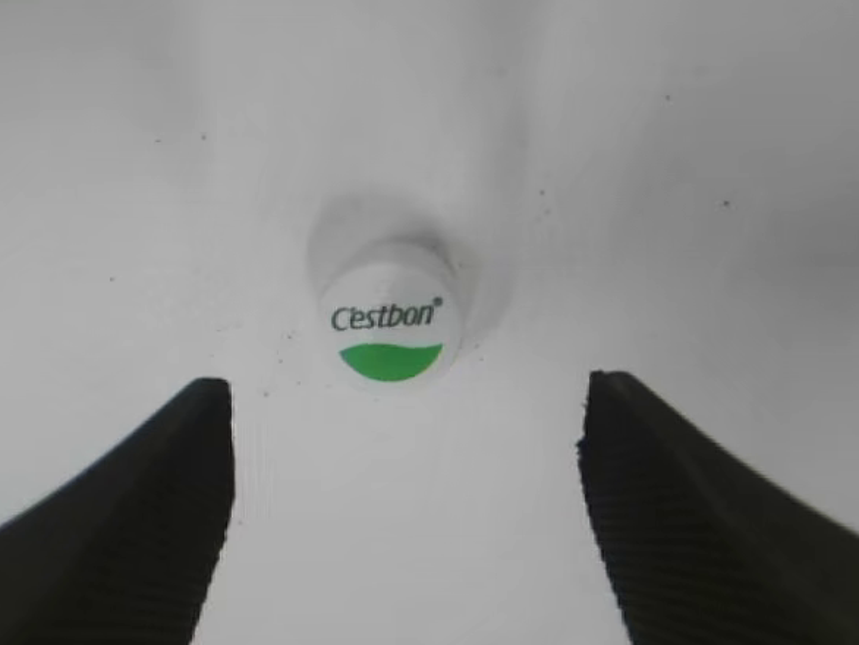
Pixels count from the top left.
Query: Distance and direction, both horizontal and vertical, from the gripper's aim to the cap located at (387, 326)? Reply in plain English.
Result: It needs 0.004 m to the left and 0.011 m up.
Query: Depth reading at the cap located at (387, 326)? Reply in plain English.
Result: It's roughly 0.131 m from the lens.
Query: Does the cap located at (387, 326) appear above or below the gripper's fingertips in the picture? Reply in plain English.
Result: In the picture, the cap located at (387, 326) is above the gripper's fingertips.
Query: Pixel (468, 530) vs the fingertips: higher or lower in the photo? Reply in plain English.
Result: Pixel (468, 530) is lower in the photo.
